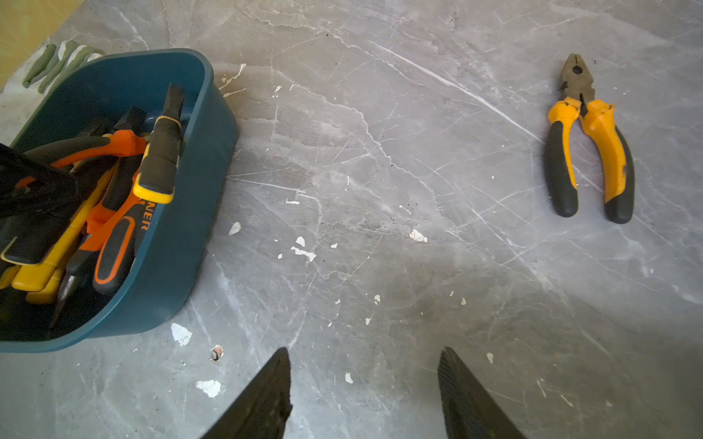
Are the camera and the spot at pixel (632, 267) separated by more than 3.8 inches? (yes/no)
=> Yes.
Are the camera and the spot at pixel (441, 343) separated by more than 3.6 inches? (yes/no)
=> Yes.
Are the camera and the spot at pixel (574, 255) separated by more than 4 inches? (yes/no)
=> Yes.
Are the camera and the spot at pixel (316, 252) separated by more than 4.2 inches? (yes/no)
=> Yes.
